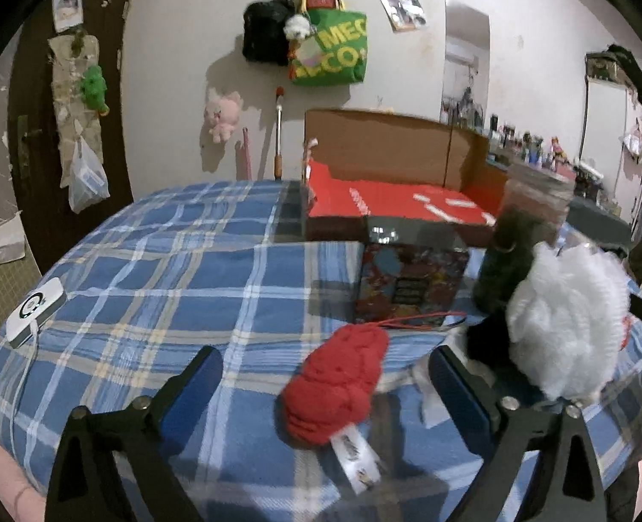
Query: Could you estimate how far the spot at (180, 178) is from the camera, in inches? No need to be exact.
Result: 50 in
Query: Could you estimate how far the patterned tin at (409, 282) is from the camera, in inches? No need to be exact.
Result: 6 in
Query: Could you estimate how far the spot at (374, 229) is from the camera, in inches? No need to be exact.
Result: 6 in
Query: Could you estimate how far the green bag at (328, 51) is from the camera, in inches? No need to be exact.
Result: 32 in
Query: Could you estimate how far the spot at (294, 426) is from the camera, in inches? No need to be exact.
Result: 4 in
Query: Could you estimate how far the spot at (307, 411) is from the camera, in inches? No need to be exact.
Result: 4 in
